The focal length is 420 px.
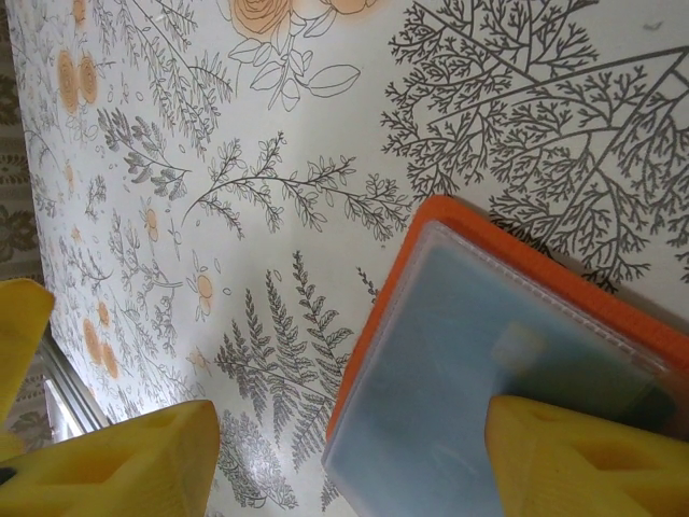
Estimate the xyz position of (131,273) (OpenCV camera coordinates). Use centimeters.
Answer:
(-13.3, 0.9, 25.8)

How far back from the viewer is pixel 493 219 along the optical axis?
96mm

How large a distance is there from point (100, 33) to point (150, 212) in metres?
0.10

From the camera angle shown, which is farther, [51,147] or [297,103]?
[51,147]

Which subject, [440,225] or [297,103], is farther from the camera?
[297,103]

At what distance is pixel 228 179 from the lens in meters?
0.17

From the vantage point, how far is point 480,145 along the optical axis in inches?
3.74

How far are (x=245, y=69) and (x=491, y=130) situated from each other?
0.311ft

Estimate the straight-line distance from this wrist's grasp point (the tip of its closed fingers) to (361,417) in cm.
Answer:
3.6

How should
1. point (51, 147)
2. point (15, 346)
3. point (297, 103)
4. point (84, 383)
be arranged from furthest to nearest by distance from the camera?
point (84, 383) > point (51, 147) > point (15, 346) > point (297, 103)

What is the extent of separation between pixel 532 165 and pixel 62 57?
1.034ft

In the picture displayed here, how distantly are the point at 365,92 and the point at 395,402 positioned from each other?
0.281ft

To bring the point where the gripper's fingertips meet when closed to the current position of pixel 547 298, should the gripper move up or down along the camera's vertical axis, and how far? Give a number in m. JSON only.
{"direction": "up", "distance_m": 0.027}

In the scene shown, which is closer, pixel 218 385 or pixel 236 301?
pixel 236 301

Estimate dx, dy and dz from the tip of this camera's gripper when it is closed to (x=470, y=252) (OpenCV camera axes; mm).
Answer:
(26, -37, 1)

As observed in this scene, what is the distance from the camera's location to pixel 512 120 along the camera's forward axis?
89 millimetres

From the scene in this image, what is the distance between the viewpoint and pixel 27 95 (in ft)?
1.16

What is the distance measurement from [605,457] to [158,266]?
0.715 ft

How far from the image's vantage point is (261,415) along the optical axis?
7.21 inches

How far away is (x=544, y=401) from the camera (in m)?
0.09

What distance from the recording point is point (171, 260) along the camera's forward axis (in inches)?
8.51

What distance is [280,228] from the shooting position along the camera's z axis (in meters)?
0.15

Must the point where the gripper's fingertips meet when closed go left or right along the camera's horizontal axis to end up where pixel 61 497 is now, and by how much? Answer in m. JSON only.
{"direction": "left", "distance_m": 0.041}

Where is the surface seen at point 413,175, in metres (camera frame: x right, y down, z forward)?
(0.017, -0.021, 0.109)

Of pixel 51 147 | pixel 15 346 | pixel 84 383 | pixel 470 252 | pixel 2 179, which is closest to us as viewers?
pixel 470 252

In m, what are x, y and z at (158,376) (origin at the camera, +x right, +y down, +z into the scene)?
(-0.117, 0.073, 0.260)

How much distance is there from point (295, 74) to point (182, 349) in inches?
6.37
